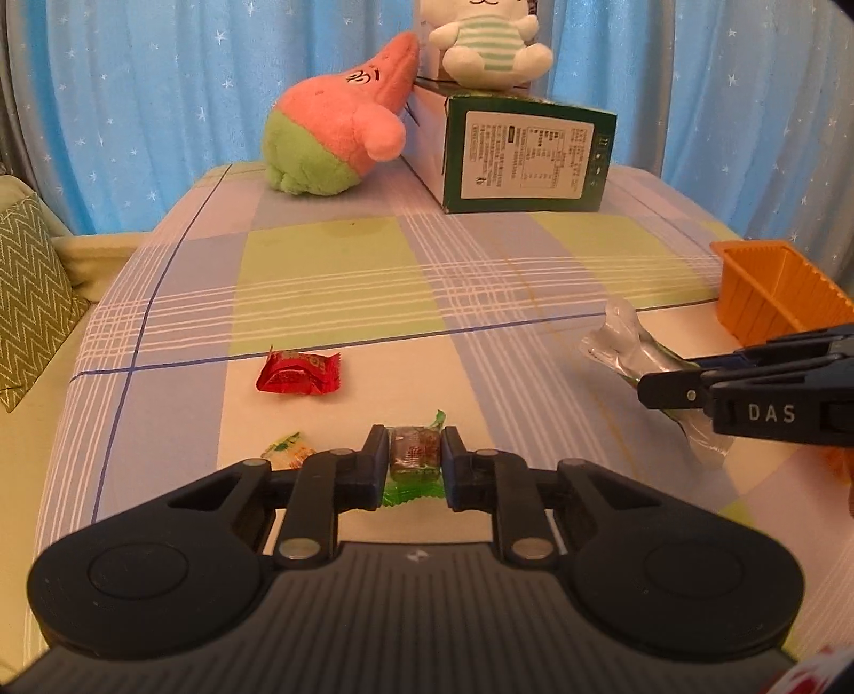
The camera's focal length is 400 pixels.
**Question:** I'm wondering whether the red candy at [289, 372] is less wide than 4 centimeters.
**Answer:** Yes.

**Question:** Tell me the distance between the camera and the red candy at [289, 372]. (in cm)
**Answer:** 21.3 centimeters.

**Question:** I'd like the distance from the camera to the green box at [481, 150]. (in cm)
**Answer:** 36.2 centimeters.

